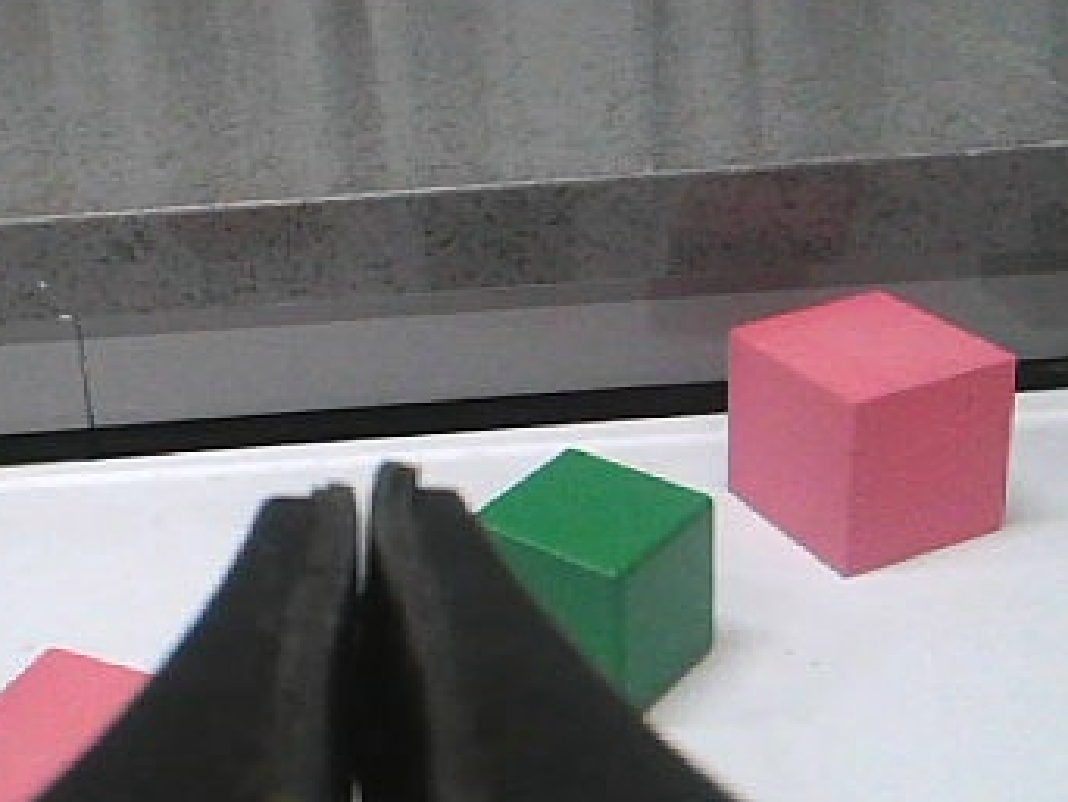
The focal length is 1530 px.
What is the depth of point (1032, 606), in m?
0.440
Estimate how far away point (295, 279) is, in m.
0.540
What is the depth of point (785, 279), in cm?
53.9
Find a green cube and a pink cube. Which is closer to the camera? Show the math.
Green cube: at (601, 538), depth: about 39.9 cm
Pink cube: at (872, 413), depth: about 44.1 cm
Comparison: 39.9 < 44.1
Answer: green cube
